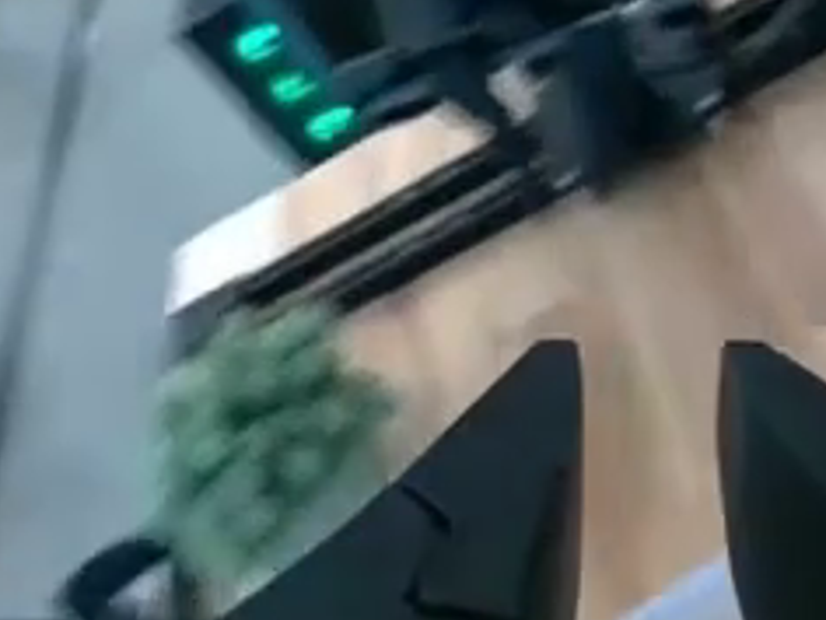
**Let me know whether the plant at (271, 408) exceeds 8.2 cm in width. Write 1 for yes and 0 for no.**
1

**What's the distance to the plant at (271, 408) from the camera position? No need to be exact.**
approximately 61 cm

